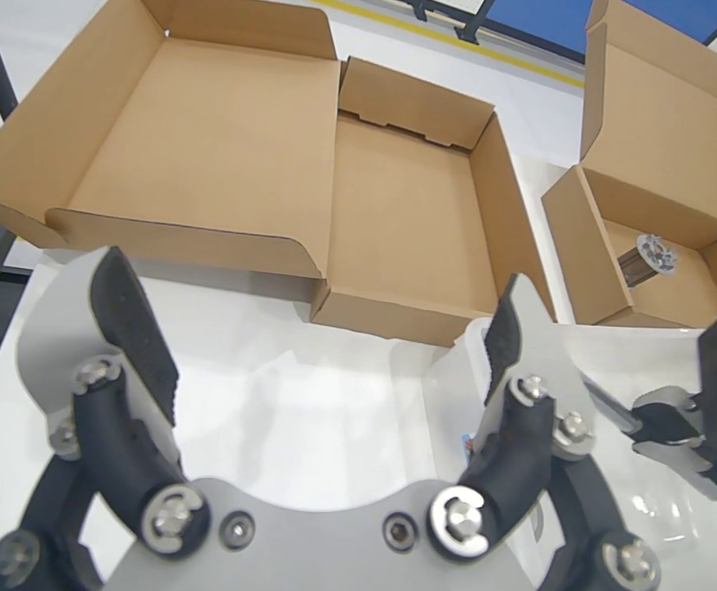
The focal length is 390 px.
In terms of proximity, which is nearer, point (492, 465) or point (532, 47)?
point (492, 465)

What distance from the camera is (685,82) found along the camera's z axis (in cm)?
56.9

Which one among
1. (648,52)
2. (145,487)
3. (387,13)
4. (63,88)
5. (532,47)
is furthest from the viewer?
(532,47)

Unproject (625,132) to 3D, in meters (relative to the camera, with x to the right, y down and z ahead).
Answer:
(0.349, -0.213, 0.518)

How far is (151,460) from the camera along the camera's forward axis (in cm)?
7.3

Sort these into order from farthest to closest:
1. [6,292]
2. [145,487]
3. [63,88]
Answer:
1. [6,292]
2. [63,88]
3. [145,487]

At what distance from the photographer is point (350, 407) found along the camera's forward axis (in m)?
0.33

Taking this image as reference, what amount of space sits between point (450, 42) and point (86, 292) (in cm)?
251.4

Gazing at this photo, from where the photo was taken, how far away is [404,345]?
1.232 feet

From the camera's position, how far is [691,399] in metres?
0.30

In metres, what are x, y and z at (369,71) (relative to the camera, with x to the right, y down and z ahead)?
(0.016, -0.277, 0.461)

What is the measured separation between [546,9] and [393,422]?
8.846ft

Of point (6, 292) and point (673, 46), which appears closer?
point (673, 46)

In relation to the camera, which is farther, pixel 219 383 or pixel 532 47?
pixel 532 47

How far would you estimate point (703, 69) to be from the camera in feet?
1.86

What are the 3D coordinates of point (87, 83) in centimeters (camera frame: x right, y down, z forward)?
(-23.6, -18.5, 29.5)

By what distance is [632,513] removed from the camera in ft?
1.25

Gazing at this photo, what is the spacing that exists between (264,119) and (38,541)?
0.38 metres

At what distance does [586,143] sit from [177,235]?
512 mm

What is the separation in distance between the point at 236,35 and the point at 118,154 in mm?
218

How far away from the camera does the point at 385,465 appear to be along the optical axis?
1.054 ft

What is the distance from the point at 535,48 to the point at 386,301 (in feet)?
9.26

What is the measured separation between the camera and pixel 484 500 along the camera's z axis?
69mm
